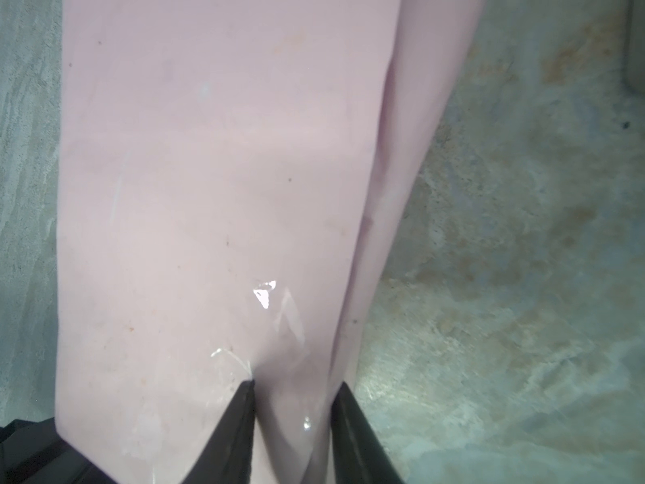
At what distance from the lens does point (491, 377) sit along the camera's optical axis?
141 millimetres

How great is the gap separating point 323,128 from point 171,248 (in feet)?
0.211

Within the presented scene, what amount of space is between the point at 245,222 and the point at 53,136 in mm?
277

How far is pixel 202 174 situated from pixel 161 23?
0.052 m

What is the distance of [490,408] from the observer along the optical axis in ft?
0.469

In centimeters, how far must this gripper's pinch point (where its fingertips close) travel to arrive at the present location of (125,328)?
7.1

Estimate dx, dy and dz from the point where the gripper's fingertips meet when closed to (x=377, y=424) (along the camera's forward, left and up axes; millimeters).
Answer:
(66, -42, -47)

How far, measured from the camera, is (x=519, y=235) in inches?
5.24

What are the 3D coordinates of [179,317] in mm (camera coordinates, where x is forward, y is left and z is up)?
(93, 52, -26)

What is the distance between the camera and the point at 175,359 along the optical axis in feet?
0.313

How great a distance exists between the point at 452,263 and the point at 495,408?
0.226ft

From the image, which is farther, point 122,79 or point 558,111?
point 558,111

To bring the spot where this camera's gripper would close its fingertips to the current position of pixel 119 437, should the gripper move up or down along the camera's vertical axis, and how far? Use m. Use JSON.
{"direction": "down", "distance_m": 0.033}

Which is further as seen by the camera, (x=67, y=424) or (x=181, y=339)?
(x=67, y=424)

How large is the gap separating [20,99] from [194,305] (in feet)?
1.061

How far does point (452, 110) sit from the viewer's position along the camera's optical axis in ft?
0.443

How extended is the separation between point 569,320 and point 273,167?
5.60 inches

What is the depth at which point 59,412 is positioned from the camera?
128 mm

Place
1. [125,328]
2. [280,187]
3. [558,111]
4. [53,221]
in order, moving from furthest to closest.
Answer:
[53,221] > [558,111] > [125,328] > [280,187]

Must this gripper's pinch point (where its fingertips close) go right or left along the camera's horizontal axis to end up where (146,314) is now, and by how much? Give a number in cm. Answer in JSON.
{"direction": "left", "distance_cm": 5.6}

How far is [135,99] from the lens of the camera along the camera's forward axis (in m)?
0.090

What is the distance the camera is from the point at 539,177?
129 millimetres

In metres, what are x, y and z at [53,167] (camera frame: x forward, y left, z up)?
(0.226, 0.251, 0.065)

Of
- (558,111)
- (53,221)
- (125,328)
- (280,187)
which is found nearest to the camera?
(280,187)

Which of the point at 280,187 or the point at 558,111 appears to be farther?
the point at 558,111

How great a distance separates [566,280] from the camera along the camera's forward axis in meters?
0.130

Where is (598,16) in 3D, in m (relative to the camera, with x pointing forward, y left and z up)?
(0.120, -0.107, 0.082)
